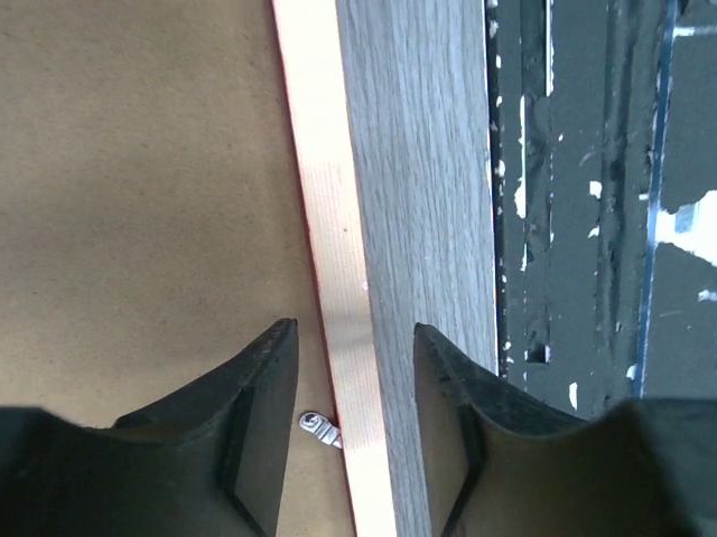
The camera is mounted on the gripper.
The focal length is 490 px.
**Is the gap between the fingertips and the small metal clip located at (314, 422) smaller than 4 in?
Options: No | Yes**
Yes

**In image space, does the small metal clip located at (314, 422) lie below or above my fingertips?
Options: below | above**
below

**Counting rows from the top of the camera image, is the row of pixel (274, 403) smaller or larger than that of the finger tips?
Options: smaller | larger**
larger

